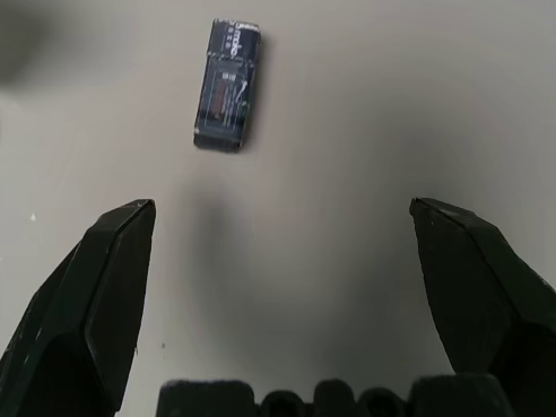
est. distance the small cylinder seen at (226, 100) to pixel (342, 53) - 4.5 cm
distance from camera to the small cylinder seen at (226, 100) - 14.6 cm
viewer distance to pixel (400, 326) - 16.0 cm
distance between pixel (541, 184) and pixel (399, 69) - 6.5 cm
